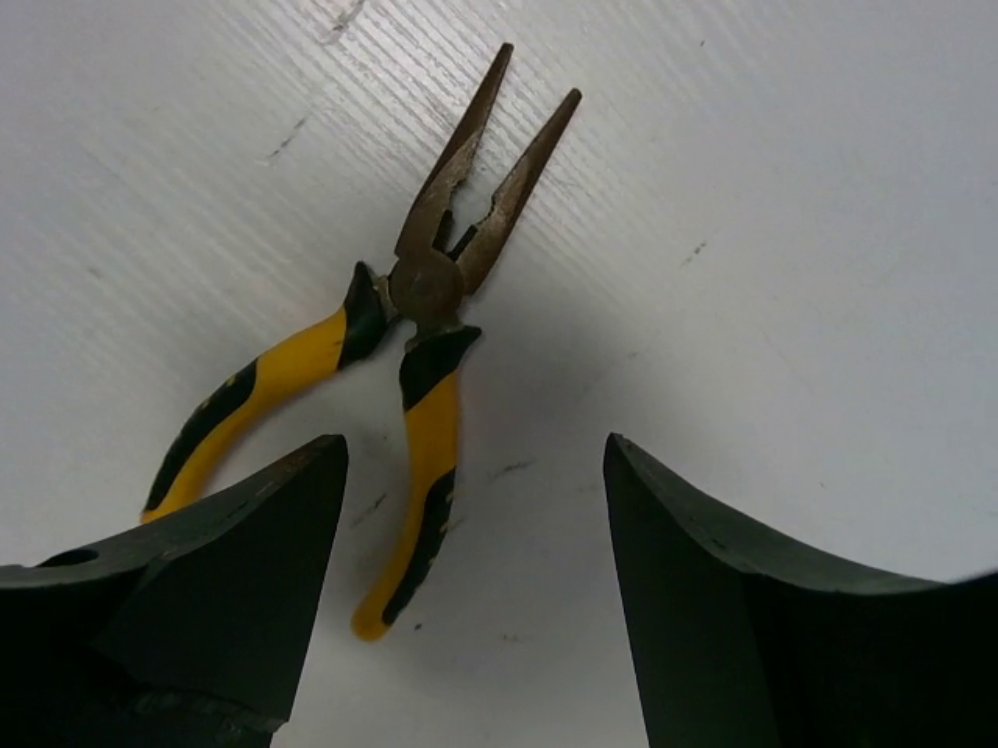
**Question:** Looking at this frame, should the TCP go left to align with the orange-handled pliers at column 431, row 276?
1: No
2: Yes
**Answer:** 2

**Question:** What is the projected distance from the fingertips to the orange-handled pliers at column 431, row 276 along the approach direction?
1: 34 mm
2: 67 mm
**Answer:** 1

